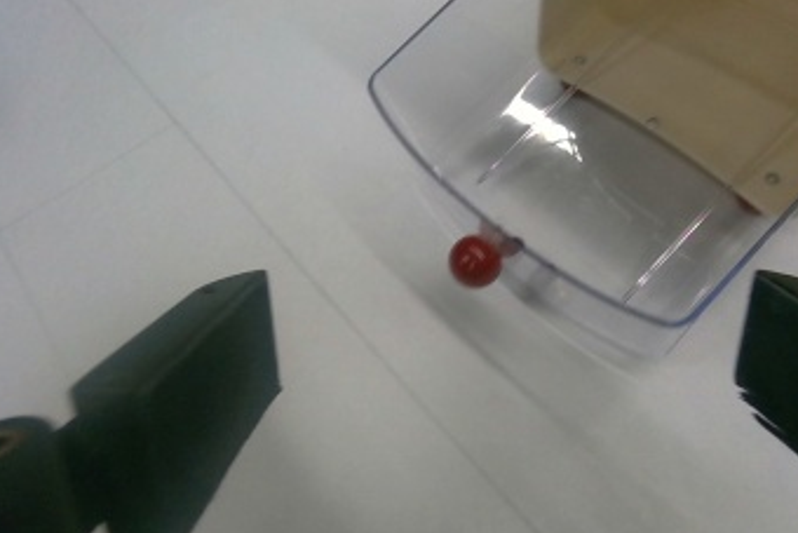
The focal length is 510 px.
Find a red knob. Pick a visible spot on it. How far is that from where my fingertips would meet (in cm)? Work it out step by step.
Where the fingertips would meet: pixel (499, 301), depth ~ 11.2 cm
Red knob: pixel (475, 257), depth ~ 15.7 cm
Ahead = object depth - fingertip depth = 15.7 - 11.2 = 4.5 cm
Right of the fingertips ~ -0.4 cm
Down from the fingertips ~ -1.0 cm
Distance = sqrt(ahead**2 + right**2 + down**2) = sqrt(4.5**2 + (-0.4)**2 + (-1.0)**2) = 4.6 cm
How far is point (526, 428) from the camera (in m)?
0.168
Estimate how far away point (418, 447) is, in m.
0.167
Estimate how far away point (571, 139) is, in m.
0.222
